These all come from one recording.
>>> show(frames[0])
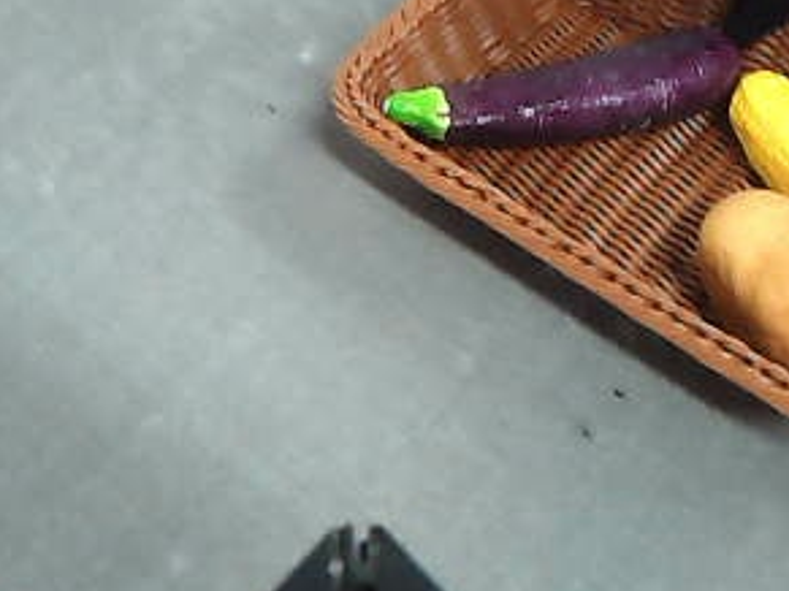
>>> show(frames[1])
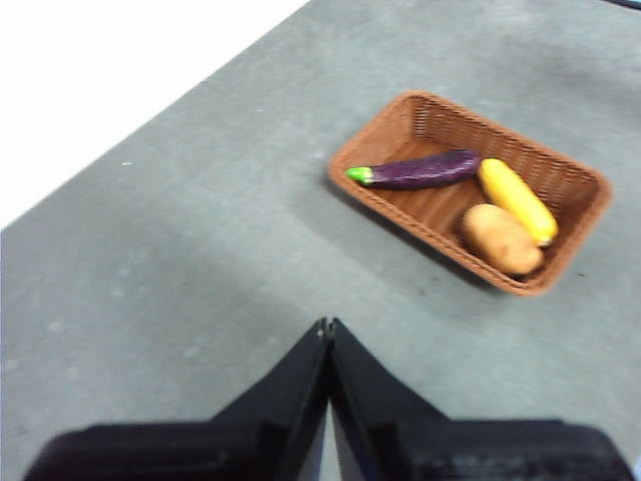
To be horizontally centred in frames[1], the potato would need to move left.
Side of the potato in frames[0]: right.
